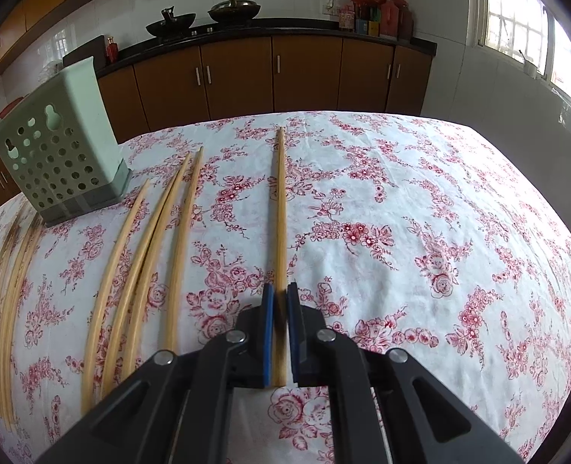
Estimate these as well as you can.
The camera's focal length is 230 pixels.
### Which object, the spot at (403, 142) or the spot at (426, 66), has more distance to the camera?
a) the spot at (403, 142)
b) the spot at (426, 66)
b

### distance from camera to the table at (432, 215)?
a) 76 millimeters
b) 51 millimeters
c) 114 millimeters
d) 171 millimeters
d

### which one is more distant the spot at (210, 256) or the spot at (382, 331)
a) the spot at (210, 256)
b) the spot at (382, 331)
a

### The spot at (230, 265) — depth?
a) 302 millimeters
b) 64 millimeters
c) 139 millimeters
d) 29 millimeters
c

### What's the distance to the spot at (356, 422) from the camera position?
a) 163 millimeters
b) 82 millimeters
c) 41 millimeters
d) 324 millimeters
c

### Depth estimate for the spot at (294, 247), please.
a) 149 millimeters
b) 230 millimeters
a

